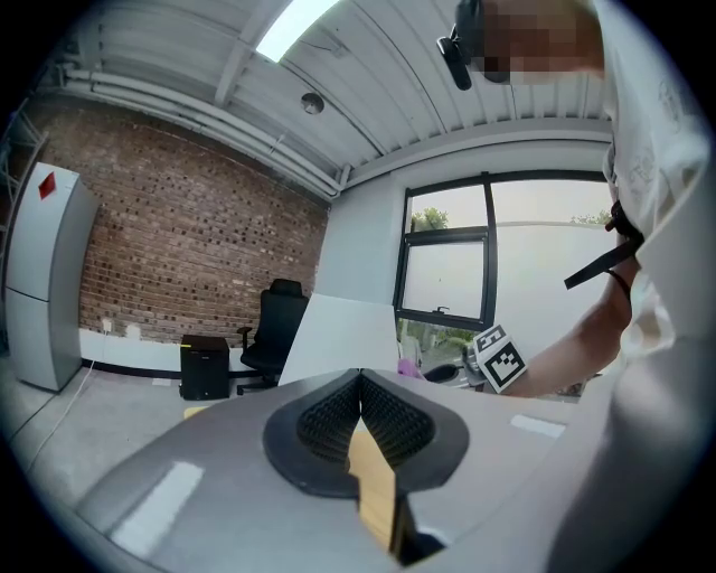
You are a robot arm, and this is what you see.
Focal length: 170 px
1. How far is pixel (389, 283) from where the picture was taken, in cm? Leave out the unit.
174
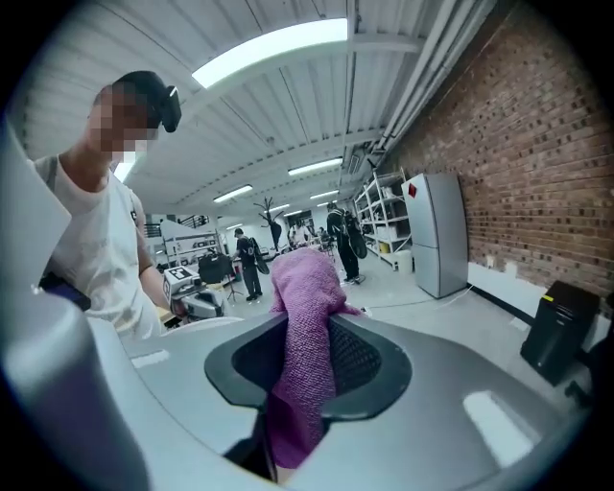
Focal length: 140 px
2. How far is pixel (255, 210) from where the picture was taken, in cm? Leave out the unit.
464
